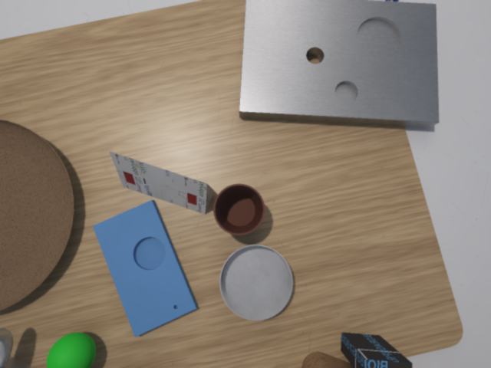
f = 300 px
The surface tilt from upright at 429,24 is 90 degrees.
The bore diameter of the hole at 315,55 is 2.0 cm.
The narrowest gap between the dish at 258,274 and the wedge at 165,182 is 5.1 cm.
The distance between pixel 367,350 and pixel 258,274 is 11.9 cm.
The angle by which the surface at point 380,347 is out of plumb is 0 degrees.
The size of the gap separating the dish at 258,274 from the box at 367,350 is 6.8 cm.
